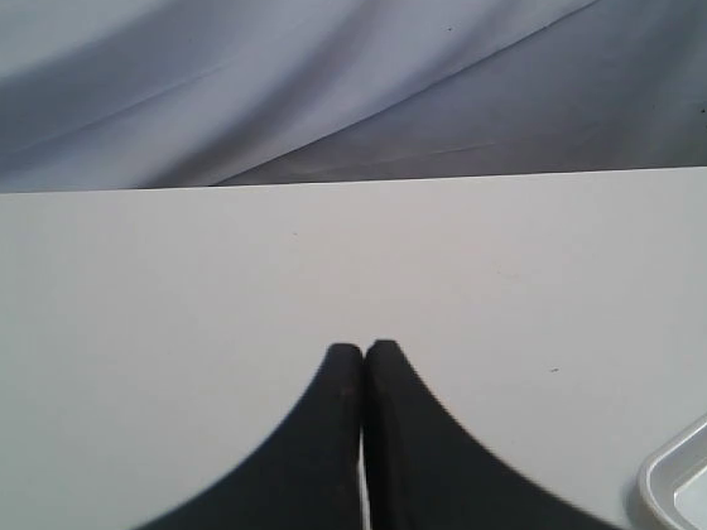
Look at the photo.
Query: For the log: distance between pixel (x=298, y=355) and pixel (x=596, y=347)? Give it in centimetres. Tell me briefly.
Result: The segment joining pixel (x=298, y=355) and pixel (x=596, y=347) has a length of 20.6 centimetres.
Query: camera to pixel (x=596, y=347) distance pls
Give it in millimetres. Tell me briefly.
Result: Looking through the camera, pixel (x=596, y=347) is about 431 millimetres away.
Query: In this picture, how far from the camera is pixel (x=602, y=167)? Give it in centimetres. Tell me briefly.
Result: Relative to the camera, pixel (x=602, y=167) sits at a depth of 126.8 centimetres.
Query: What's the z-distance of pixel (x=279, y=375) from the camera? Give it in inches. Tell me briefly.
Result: The distance between the lens and pixel (x=279, y=375) is 16.6 inches.
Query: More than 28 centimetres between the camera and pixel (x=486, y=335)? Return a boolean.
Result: True
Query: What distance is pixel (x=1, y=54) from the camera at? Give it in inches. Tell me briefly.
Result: Pixel (x=1, y=54) is at a depth of 34.2 inches.
